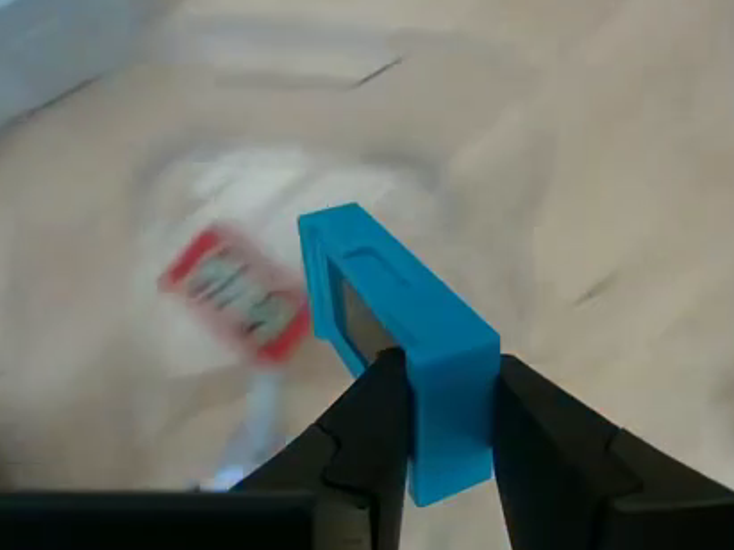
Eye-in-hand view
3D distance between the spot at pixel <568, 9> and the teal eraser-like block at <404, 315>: 25.6 centimeters
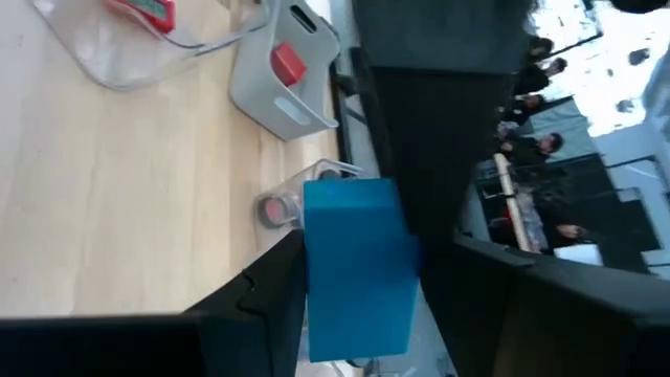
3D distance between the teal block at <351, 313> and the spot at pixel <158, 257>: 26.4 centimeters
